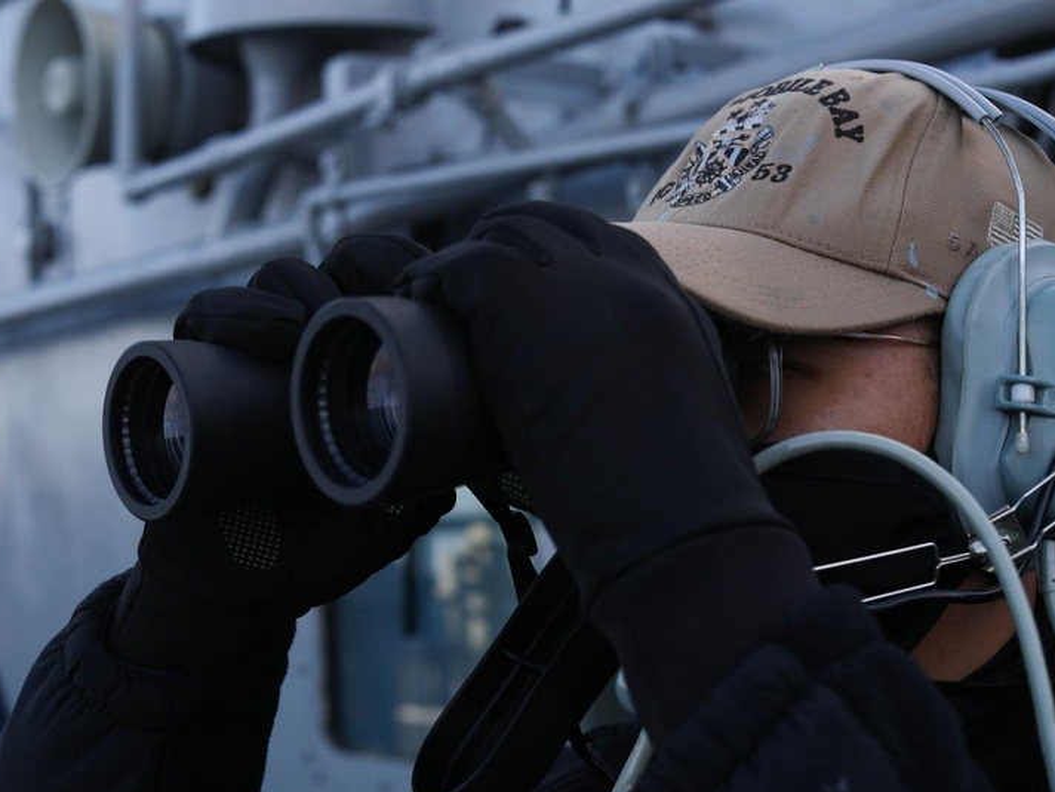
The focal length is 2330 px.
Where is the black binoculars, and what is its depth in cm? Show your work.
Pixel: (304, 416)
Endpoints: (102, 436), (479, 395)
Apparent size = sqrt((479 - 102)^2 + (436 - 395)^2) = 379 px
True size ≈ 17.1 cm
Depth = focal length * true size / apparent size = 2330 * 17.1 / 379 = 105.1 cm
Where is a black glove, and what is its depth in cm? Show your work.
Pixel: (621, 444)
Endpoints: (510, 208), (728, 666)
Apparent size = sqrt((728 - 510)^2 + (666 - 208)^2) = 507 px
True size ≈ 21.6 cm
Depth = focal length * true size / apparent size = 2330 * 21.6 / 507 = 99.3 cm
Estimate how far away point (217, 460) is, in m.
1.087
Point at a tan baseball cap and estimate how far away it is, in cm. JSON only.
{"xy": [846, 202], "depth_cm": 118.6}
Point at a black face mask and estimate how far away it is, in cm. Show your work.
Pixel: (872, 525)
Endpoints: (794, 459), (944, 602)
Apparent size = sqrt((944 - 794)^2 + (602 - 459)^2) = 207 px
True size ≈ 10.2 cm
Depth = focal length * true size / apparent size = 2330 * 10.2 / 207 = 114.8 cm
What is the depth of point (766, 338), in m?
1.155
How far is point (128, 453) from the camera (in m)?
1.145
